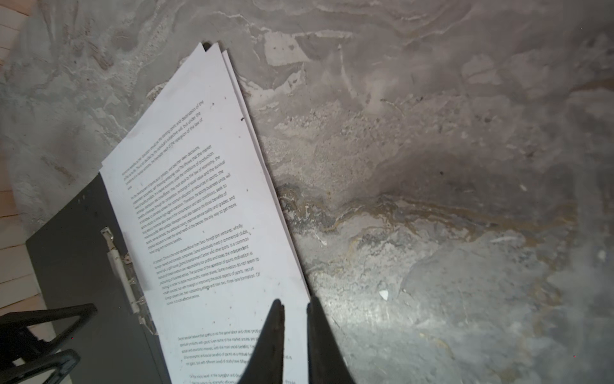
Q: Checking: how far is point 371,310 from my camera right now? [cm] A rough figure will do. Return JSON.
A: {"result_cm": 14}
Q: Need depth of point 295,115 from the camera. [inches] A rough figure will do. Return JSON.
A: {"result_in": 6}
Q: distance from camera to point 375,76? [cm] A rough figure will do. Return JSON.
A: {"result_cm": 12}
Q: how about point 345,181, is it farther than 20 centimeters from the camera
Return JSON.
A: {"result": false}
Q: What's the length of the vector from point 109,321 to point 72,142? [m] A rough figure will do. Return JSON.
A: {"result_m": 0.24}
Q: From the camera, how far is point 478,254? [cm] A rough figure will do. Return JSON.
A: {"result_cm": 11}
